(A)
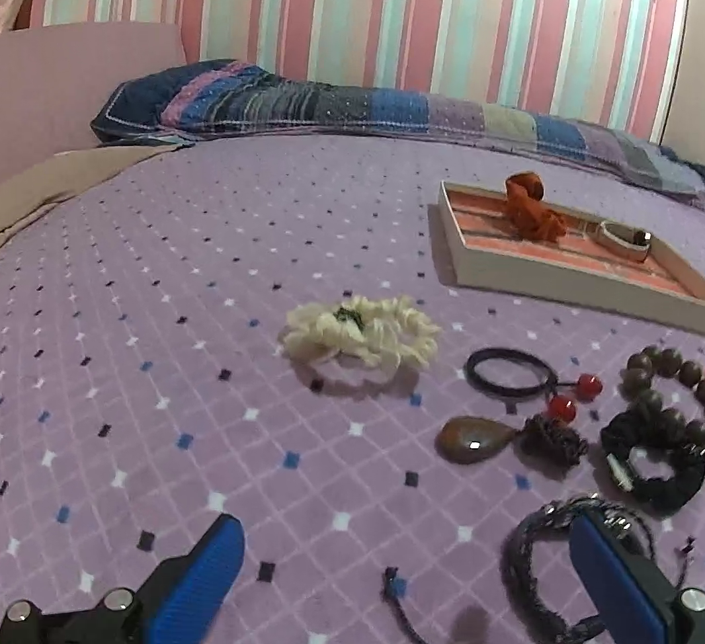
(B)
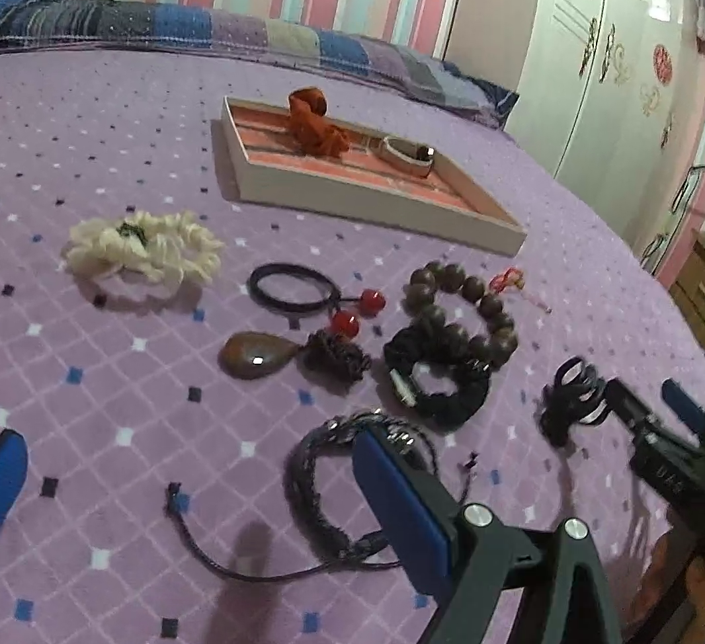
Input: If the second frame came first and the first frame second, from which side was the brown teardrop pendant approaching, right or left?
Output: left
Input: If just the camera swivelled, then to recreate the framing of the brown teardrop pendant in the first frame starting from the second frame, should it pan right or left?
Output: left
